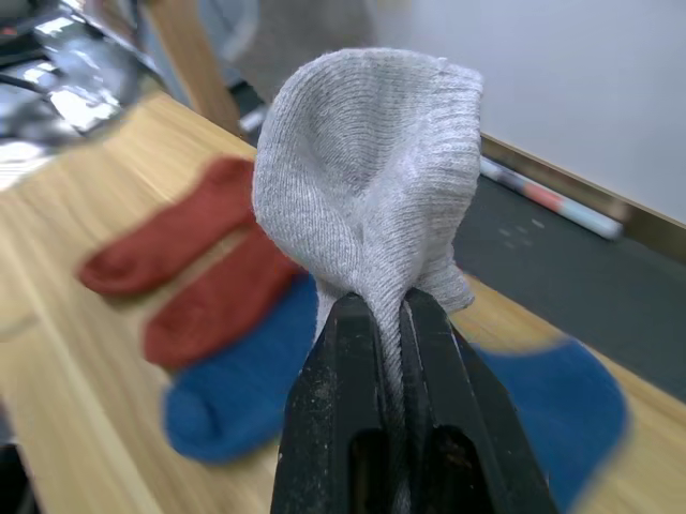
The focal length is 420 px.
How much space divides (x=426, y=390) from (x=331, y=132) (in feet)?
0.225

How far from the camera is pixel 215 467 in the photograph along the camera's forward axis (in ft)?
0.804

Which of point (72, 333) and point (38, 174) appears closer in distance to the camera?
point (72, 333)

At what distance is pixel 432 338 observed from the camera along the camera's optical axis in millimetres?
72

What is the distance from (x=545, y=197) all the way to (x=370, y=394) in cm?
124.4

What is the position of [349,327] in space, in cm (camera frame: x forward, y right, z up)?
(7.5, 0.1, -1.3)

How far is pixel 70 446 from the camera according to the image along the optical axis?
27.1 centimetres

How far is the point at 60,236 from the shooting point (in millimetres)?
405

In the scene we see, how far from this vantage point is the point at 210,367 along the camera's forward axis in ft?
0.905

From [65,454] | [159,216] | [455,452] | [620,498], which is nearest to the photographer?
[455,452]

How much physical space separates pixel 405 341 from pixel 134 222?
1.285ft

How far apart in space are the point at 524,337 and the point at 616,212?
102.7cm

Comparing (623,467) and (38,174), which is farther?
(38,174)

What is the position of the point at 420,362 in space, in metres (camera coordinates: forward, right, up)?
(0.068, 0.012, -0.018)

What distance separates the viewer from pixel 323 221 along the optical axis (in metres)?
0.100

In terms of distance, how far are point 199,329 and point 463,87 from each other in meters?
0.248

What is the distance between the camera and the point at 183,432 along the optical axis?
24.4cm

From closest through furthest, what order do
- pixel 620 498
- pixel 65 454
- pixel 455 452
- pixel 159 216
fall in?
pixel 455 452
pixel 620 498
pixel 65 454
pixel 159 216

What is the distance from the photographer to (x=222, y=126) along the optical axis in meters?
0.546

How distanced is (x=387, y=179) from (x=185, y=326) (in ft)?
0.777

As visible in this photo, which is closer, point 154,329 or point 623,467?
point 623,467

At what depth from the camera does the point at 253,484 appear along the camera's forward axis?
23.6 cm

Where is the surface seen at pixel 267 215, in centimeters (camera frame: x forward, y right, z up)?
(10.0, -1.8, 0.9)
